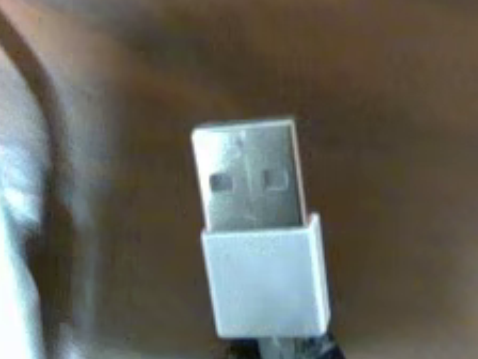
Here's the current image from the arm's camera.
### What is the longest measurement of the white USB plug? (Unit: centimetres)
2.7

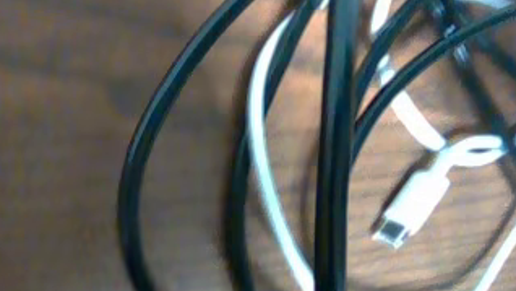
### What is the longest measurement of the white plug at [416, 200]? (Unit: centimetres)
2.8

